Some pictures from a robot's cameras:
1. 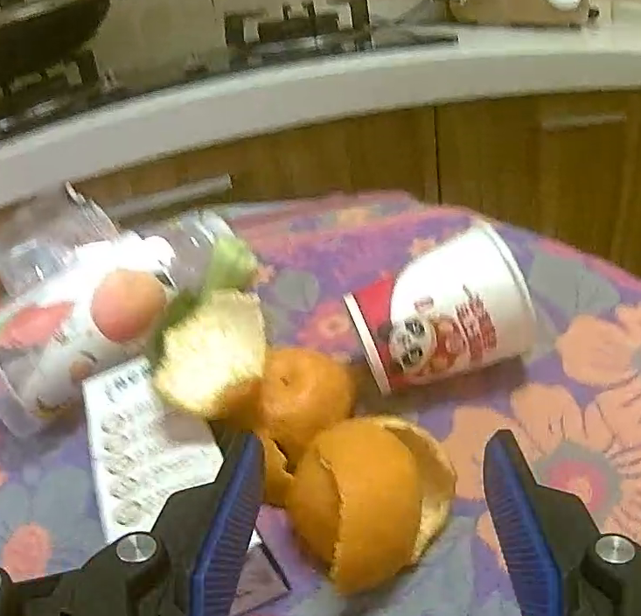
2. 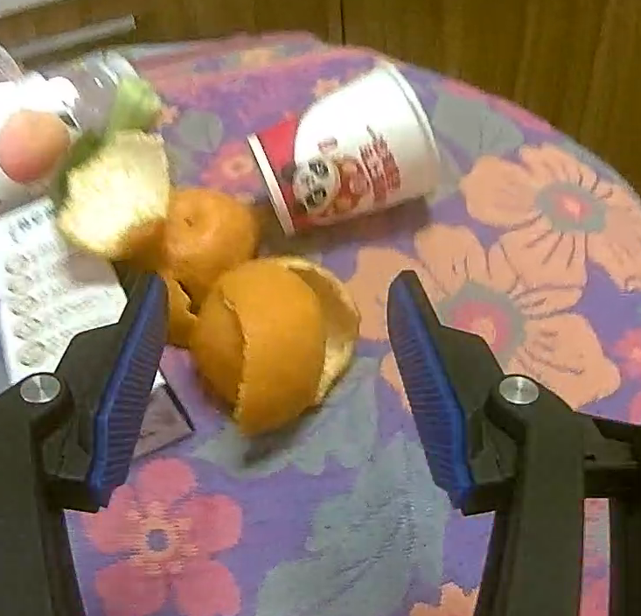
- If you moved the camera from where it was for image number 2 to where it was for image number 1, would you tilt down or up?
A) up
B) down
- A
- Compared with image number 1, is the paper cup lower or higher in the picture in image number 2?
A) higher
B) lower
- A
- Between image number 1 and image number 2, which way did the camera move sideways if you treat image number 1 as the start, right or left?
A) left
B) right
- B
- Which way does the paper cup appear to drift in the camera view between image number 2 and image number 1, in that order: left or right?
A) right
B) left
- A
